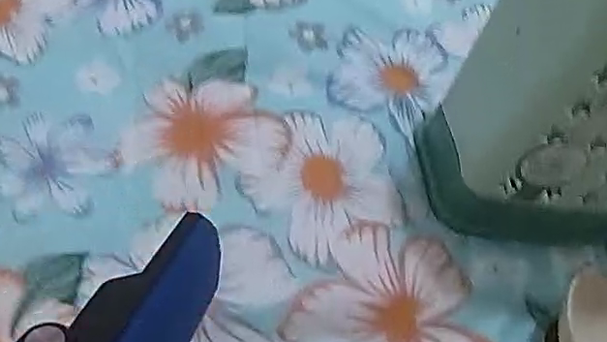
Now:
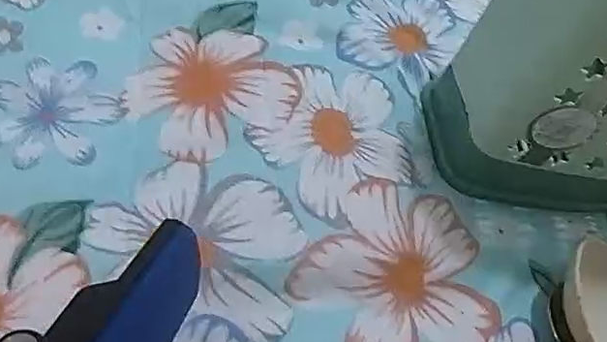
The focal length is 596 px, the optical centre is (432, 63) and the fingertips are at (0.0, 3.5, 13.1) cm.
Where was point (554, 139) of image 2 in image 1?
[544, 175]
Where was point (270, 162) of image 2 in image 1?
[261, 210]
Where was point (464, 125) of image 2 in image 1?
[455, 165]
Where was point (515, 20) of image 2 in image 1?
[500, 60]
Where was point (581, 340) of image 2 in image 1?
out of view
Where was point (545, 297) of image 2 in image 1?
[541, 332]
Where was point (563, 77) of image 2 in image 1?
[549, 115]
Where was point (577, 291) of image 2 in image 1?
[570, 324]
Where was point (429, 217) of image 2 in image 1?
[420, 259]
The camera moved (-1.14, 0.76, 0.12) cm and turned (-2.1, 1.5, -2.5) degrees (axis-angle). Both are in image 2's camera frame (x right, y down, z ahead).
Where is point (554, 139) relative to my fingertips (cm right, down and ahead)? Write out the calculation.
In image 1: (544, 175)
Lens distortion: small
Without the rotation = (544, 175) rotated by (2.1, -1.5, 2.5) degrees = (523, 156)
Shift in x = 523 - 554 = -31 px
Pixels from centre = 523 - 432 = 91 px
Depth = (focal length × move right - pixels from centre × move ahead) / shift = (596 × (-1.14) - 91 × 0.12) / (-31) = (-679.44 - 10.92) / (-31) = -690.36 / (-31) = 22.3 cm
Right of the camera = (x - centre x) × depth / focal length = (554 - 432) × 22.3 / 596 = 4.6 cm
Down from the camera = (y - centre y) × depth / focal length = (139 - 63) × 22.3 / 596 = 2.8 cm
Offset = (right, down, depth) - fingertips = (4.6, 2.8, 22.3) - (0.0, 3.5, 13.1) = (4.6, -0.7, 9.2) cm
Between the fingers? no
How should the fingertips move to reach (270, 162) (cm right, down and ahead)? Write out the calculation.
In image 1: (261, 210)
Lens distortion: too large to triangulate
Depth by eye ≈ 19.4 cm
Right of the camera ≈ -5.5 cm
Down from the camera ≈ 3.3 cm
Offset = (right, down, depth) - fingertips = (-5.5, 3.3, 19.4) - (0.0, 3.5, 13.1) = (-5.5, -0.2, 6.3) cm
Between the fingers? no
